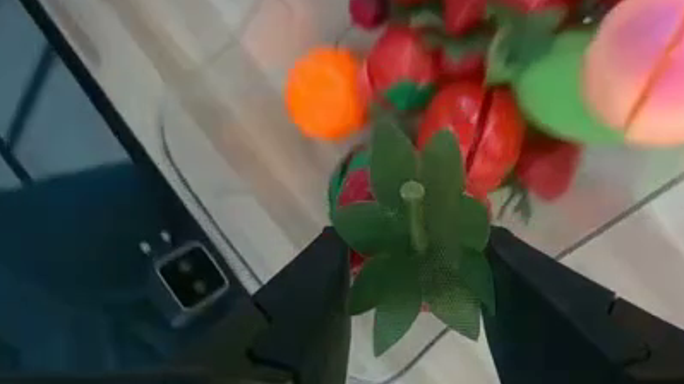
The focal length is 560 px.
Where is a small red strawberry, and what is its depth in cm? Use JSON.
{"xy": [402, 69], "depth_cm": 26.9}
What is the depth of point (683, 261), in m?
0.272
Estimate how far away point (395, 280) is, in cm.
10.3
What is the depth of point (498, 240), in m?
0.100
